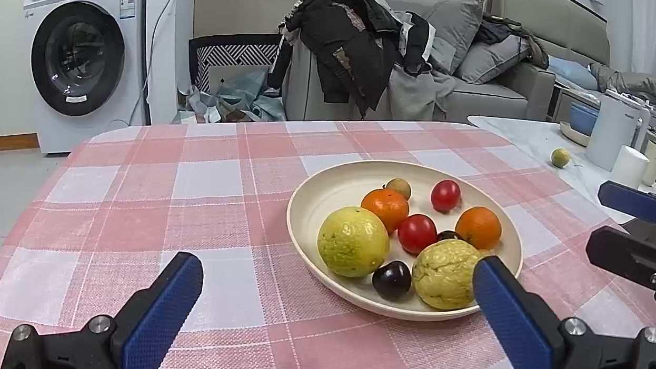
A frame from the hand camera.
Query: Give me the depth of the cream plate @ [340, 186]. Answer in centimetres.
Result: 31.2 cm
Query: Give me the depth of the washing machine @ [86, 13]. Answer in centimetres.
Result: 85.3 cm
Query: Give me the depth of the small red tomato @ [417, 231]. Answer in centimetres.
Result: 23.7 cm
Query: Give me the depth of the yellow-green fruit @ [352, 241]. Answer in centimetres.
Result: 19.8 cm
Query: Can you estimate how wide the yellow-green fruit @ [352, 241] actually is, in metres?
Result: 0.046 m
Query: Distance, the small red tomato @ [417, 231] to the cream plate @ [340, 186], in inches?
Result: 3.9 in
